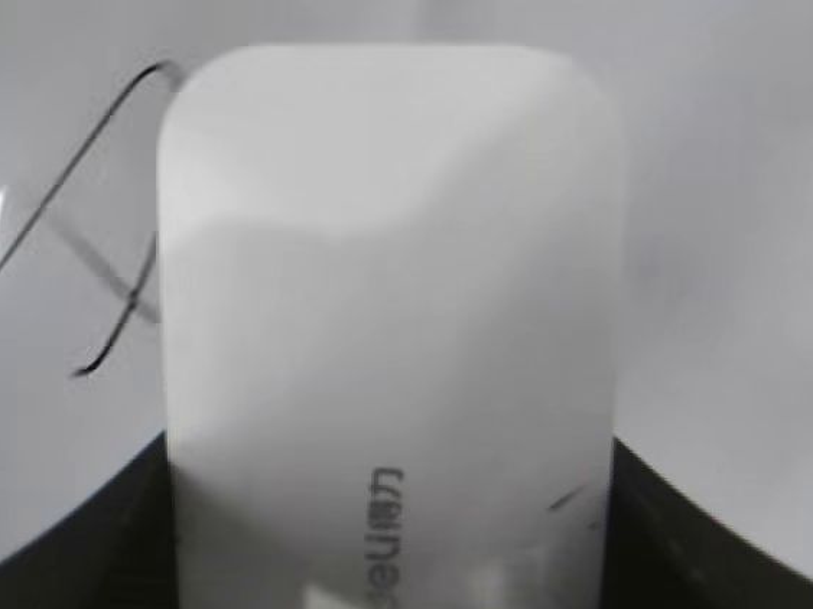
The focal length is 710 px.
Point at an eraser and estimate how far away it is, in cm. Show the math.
Pixel: (387, 289)
Edges: (163, 357), (615, 357)
Size in pixels = 615 - 163 = 452 px
True size ≈ 6.1 cm
Distance = focal length × true size / size in pixels = 710 × 6.1 / 452 = 9.6 cm
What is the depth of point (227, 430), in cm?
9.7
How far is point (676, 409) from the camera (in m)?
0.244
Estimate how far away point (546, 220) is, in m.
0.092
